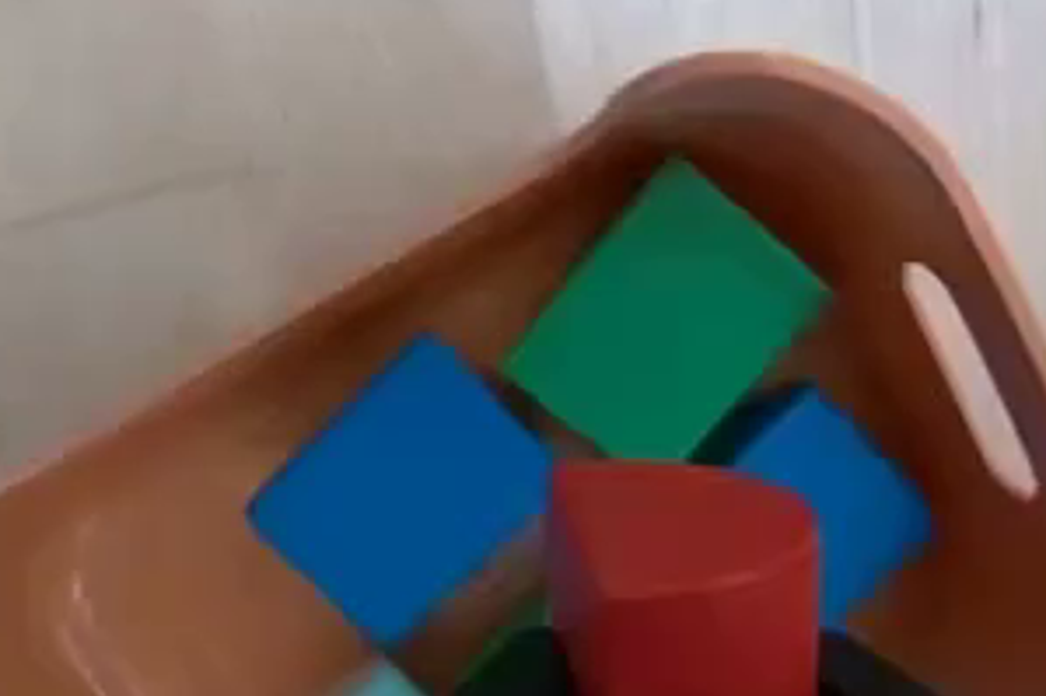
Locate a green cube and estimate the distance from the camera (centimeters). Return JSON.
Answer:
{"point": [666, 306], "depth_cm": 16.2}
Point to a red cylinder. Return JSON.
Answer:
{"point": [680, 683]}
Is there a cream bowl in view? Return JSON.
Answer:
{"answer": false}
